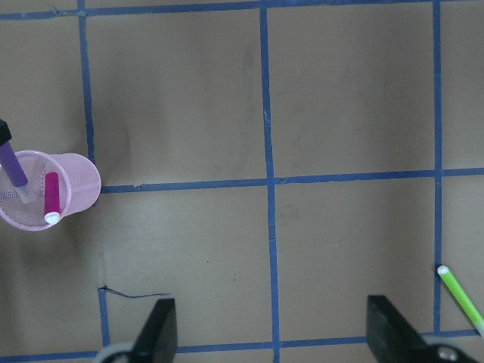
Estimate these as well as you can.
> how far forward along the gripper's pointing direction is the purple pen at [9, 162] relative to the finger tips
21 cm ahead.
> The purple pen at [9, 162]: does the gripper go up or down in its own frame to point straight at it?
It's up in the gripper's frame.
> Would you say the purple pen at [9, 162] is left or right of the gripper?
Looks like left.
